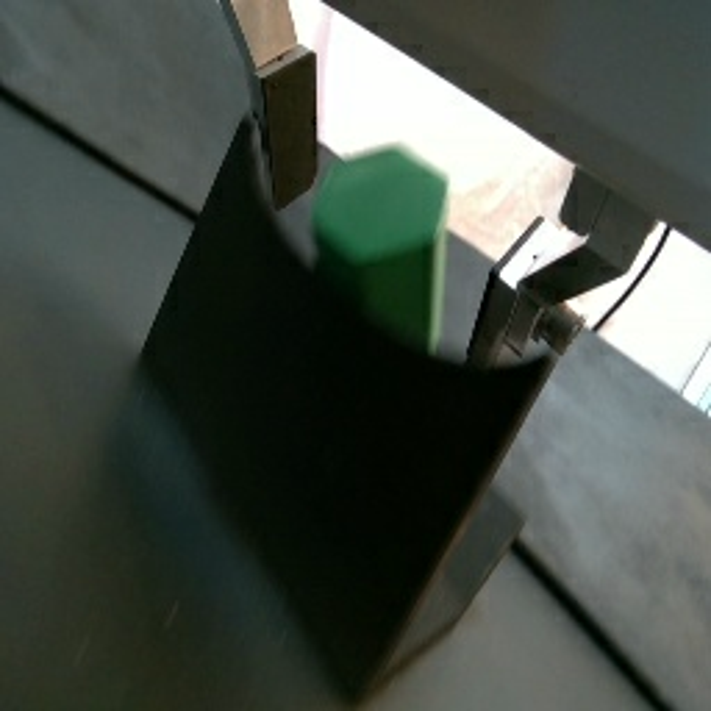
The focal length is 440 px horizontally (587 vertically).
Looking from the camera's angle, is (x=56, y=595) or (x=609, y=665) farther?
(x=609, y=665)

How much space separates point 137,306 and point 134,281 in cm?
2.7

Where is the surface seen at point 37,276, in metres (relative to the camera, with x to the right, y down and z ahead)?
(-0.108, -0.022, 0.151)

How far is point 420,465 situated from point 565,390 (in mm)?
312

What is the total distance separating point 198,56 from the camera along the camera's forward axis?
17.70 inches

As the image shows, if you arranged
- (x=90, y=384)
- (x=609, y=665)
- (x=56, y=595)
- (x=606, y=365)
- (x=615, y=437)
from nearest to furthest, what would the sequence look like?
(x=56, y=595)
(x=90, y=384)
(x=609, y=665)
(x=615, y=437)
(x=606, y=365)

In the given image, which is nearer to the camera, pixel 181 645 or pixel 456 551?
pixel 181 645

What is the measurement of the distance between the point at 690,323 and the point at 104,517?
1.804ft

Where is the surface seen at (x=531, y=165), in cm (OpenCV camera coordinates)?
(23.1, -18.2, 54.1)

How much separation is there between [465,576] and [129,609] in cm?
12.5

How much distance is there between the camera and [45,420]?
0.102 metres

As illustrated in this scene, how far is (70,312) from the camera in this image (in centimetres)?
14.7

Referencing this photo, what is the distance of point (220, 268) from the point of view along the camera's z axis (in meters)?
0.146

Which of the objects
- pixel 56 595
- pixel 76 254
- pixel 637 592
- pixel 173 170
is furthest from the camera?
pixel 173 170

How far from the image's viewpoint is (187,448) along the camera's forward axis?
134 mm

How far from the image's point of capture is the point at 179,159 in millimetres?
417

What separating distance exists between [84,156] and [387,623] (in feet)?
1.182

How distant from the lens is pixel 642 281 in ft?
1.578

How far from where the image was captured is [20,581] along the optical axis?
2.85 inches

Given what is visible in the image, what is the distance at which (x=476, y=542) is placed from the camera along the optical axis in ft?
0.569

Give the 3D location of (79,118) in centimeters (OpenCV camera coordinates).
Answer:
(-21.0, -14.2, 33.8)

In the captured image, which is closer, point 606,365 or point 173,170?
point 606,365

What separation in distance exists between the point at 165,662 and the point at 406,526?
0.174ft
